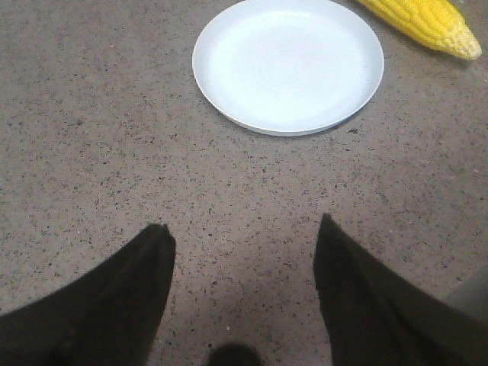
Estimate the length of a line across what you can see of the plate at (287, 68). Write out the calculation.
True size ≈ 18.0 cm
Edge pixels: (193, 67), (383, 67)
Apparent size = 383 - 193 = 190 px
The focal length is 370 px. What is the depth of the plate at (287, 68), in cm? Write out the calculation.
Distance from the camera = focal length · true size / apparent size = 370 · 18.0 / 190 = 35.1 cm
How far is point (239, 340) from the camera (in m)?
0.26
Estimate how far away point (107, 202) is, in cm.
31.4
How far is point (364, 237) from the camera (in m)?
0.29
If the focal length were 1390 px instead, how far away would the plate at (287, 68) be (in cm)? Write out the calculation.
Distance from the camera = focal length · true size / apparent size = 1390 · 18.0 / 190 = 131.7 cm
